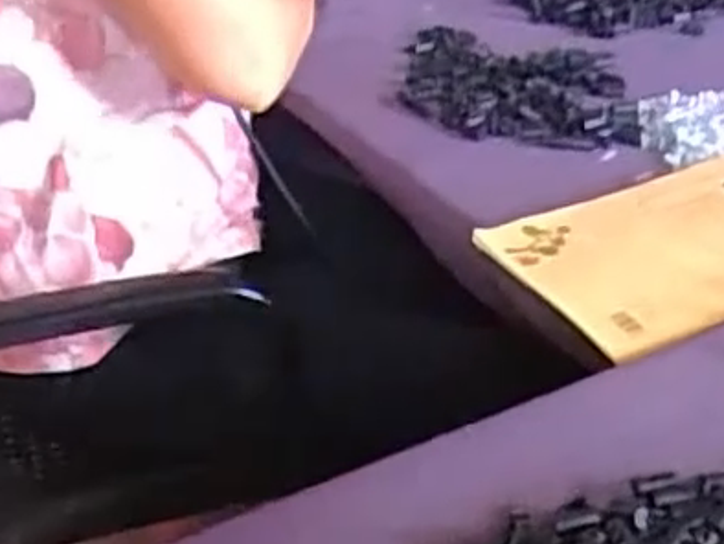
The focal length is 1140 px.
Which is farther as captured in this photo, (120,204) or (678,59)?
(678,59)

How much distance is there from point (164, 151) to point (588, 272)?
1.054ft

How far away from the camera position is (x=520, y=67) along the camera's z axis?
91.4 centimetres

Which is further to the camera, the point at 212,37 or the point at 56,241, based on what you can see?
the point at 56,241

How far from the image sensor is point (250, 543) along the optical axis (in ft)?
1.505

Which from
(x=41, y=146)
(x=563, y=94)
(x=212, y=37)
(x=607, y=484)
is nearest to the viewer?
(x=607, y=484)

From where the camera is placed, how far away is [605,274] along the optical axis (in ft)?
2.084

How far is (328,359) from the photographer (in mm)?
830

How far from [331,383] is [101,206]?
0.206m

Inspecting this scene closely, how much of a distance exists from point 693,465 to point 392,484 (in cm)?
13.0

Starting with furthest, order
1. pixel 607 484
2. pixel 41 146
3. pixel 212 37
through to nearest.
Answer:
1. pixel 41 146
2. pixel 212 37
3. pixel 607 484

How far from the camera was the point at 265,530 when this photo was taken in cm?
46.4

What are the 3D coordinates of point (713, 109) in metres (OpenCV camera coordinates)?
(0.259, -0.120, 0.837)

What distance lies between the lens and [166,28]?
0.707 meters

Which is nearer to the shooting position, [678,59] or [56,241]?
[56,241]

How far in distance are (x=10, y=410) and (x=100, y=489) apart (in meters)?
0.089

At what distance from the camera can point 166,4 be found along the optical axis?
686 mm

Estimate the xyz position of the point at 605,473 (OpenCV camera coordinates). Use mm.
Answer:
(105, 87, 486)

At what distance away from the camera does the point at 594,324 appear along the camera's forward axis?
0.601 metres

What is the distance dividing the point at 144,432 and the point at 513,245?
0.338 meters

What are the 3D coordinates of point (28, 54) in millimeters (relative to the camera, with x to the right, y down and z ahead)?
(-207, -135, 729)

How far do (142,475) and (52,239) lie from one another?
200mm

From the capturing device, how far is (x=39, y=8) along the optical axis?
0.741 meters
